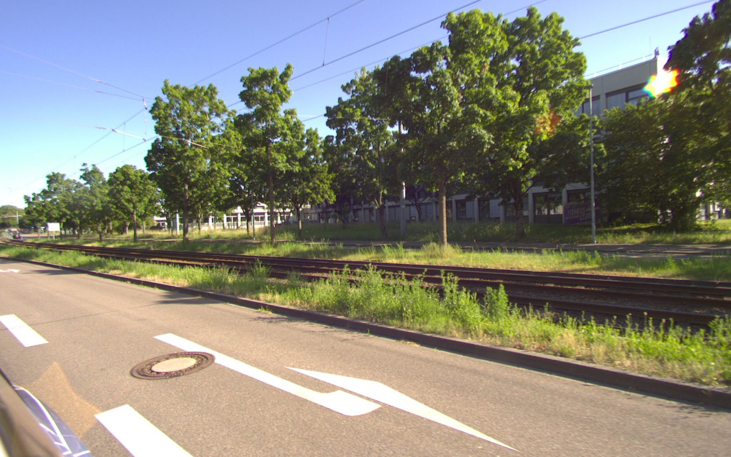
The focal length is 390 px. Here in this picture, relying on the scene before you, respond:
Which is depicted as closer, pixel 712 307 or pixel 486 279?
pixel 712 307

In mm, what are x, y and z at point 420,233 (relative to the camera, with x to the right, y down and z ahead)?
(5010, 399, 35709)

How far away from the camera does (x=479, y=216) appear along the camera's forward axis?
46.4 m

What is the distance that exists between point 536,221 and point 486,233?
1031 cm

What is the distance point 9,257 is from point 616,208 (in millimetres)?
43243

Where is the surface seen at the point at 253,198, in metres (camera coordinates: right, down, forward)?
(-13.42, -3.46, 46.03)

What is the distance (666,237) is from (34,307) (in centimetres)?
2747

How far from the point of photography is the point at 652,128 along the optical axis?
26.6 metres

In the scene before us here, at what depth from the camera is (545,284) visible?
10.4 metres

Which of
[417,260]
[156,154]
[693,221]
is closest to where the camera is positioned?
[417,260]

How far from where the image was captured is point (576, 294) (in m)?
8.64

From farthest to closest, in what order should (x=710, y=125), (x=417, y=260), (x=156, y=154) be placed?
(x=156, y=154)
(x=710, y=125)
(x=417, y=260)

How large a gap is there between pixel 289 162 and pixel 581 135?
16.6 meters

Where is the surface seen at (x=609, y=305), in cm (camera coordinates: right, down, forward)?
(428, 132, 690)

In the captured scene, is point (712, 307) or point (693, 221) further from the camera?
point (693, 221)

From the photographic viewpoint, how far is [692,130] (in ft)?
65.2

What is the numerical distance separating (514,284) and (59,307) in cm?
1008

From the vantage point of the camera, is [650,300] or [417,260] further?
[417,260]

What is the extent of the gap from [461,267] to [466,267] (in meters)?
0.17

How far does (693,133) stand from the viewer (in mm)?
20715

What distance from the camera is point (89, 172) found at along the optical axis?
46135 mm

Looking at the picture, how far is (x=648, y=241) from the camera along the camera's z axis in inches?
826

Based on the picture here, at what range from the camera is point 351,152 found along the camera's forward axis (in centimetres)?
3104
